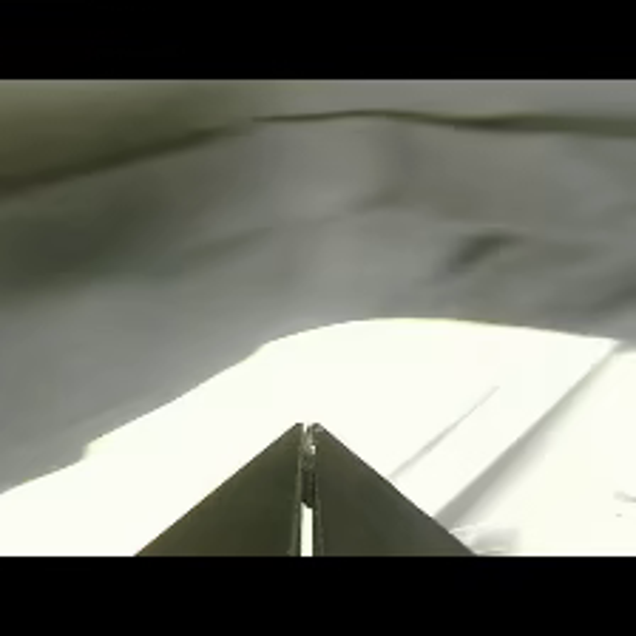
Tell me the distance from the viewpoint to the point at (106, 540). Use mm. 324 mm
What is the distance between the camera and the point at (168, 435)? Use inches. 13.0 in
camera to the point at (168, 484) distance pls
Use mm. 343 mm
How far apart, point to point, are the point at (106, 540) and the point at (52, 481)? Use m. 0.052 m
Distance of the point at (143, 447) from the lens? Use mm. 321 mm
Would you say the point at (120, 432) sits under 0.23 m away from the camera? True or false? false
